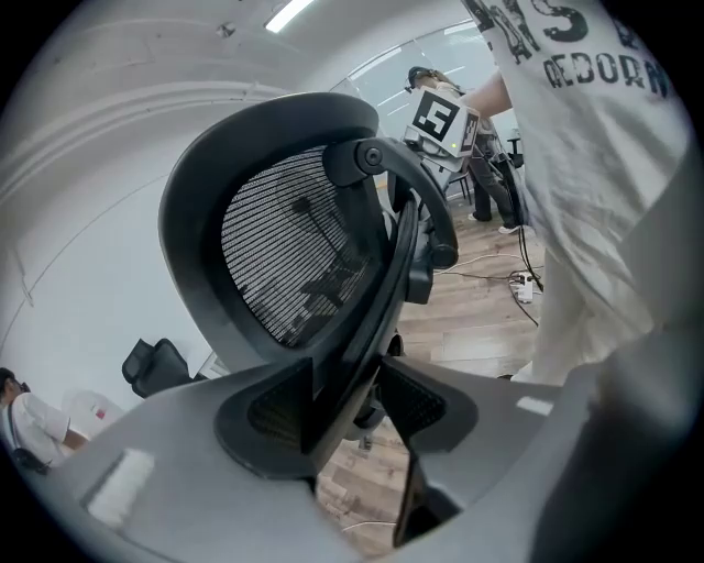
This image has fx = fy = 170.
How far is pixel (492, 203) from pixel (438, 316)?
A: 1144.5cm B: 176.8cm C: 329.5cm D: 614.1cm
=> B
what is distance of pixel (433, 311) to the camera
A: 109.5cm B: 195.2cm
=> A
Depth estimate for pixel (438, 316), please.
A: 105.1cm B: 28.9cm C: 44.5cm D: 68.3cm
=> A
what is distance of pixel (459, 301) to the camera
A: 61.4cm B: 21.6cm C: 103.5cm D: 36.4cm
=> C
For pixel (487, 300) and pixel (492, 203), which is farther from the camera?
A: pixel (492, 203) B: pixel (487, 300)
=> A
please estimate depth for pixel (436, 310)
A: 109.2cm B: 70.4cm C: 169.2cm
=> A
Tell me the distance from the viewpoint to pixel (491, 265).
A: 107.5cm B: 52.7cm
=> A
